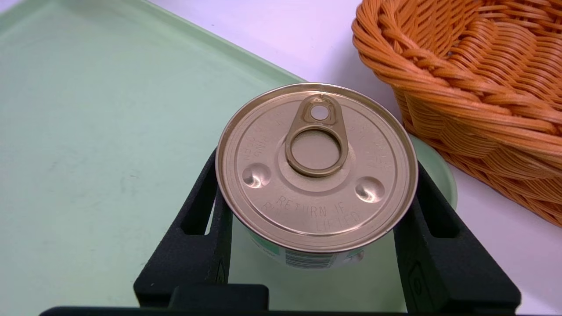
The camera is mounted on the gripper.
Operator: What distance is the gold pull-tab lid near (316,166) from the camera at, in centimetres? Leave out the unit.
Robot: 9.4
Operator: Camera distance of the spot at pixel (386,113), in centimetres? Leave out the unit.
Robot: 10.6
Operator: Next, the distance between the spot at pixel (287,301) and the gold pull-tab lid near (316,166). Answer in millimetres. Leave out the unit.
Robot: 92
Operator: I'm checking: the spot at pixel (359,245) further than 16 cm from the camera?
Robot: Nope
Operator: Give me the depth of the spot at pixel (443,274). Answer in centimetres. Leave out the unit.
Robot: 7.1
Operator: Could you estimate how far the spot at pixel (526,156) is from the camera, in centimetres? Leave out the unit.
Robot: 10.8
